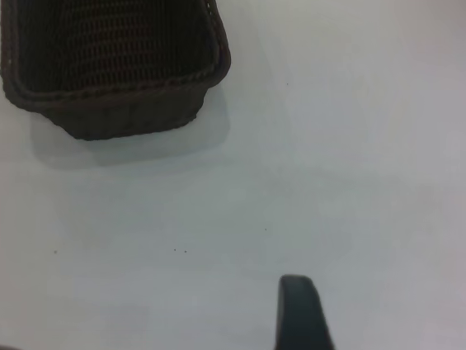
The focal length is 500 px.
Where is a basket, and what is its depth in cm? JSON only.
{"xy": [119, 63], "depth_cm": 56.9}
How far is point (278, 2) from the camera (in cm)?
63.5
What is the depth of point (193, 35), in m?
0.515
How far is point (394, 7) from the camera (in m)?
0.638
